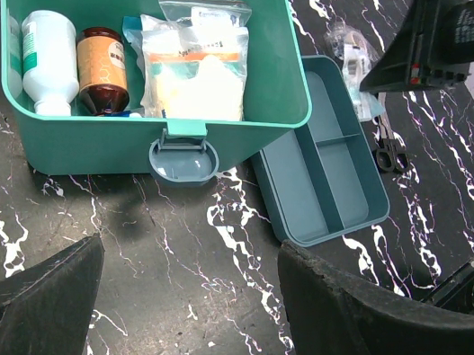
Am I, at my fingertips, closer than 7 inches to the white bottle at (49, 51)? Reply YES or NO. -> NO
Am I, at my fingertips, closer than 4 inches to the brown bottle at (103, 94)? Reply YES or NO. -> NO
